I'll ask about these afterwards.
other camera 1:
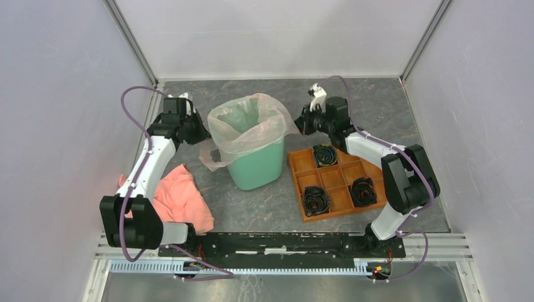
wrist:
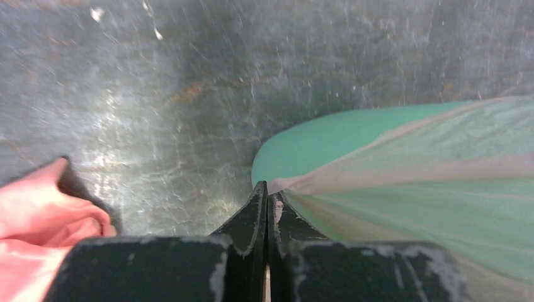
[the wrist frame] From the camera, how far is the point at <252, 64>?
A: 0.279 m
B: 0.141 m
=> A
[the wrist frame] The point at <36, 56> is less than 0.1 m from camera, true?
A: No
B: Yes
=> A
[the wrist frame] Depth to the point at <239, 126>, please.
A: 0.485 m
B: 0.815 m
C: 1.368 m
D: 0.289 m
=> D
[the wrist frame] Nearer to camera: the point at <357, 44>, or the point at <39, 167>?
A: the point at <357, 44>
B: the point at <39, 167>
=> B
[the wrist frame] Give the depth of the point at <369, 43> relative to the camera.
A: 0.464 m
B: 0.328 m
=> B
